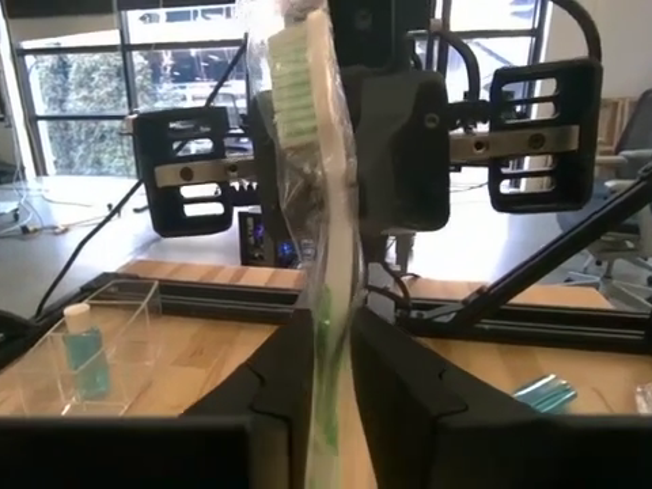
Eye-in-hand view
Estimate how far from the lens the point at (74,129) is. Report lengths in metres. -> 4.351 m
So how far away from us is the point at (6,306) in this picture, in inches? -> 94.9 in
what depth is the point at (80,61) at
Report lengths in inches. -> 162.9 in
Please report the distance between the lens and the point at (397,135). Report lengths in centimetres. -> 15.7 cm
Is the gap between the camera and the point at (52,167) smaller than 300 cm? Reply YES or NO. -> NO
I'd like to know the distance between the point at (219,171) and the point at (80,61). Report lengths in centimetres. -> 492.7 cm
